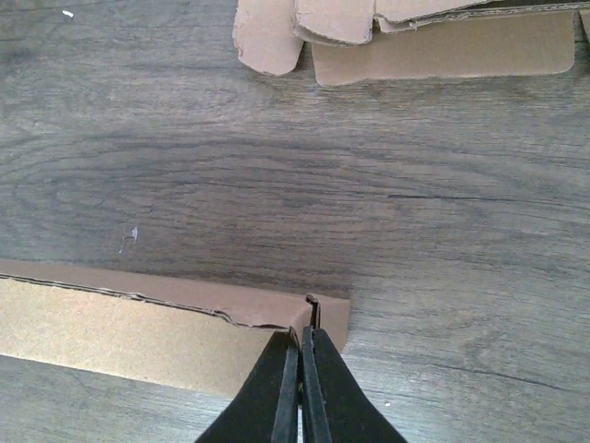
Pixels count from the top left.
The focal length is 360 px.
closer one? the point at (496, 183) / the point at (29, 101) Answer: The point at (496, 183).
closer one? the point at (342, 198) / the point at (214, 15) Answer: The point at (342, 198).
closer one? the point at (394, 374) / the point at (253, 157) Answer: The point at (394, 374).
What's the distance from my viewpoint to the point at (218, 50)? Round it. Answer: 29 cm.
